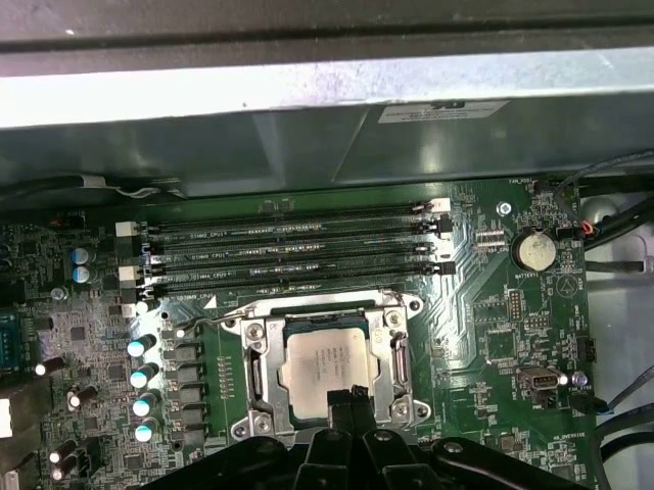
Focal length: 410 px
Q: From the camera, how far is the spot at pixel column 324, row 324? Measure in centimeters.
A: approximately 20.4 centimeters
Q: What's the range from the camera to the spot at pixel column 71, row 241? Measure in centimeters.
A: approximately 19.9 centimeters
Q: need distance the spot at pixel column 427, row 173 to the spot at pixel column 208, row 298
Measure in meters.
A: approximately 0.122 meters
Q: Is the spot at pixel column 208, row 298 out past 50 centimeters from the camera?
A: no
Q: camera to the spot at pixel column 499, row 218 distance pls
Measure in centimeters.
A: approximately 21.4 centimeters
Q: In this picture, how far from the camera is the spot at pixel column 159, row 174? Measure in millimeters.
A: approximately 157 millimeters
